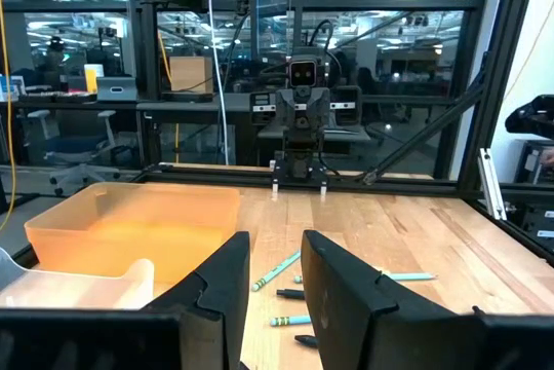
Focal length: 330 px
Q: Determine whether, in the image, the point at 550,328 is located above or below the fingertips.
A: below
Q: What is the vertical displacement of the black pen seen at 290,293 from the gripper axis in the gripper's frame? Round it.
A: 20 centimetres down
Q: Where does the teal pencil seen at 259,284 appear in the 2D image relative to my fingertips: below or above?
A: below
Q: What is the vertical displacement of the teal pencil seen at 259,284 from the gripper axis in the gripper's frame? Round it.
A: 20 centimetres down
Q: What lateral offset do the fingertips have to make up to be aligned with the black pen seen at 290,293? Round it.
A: 4 centimetres right
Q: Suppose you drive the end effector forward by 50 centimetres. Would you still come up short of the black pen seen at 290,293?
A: no
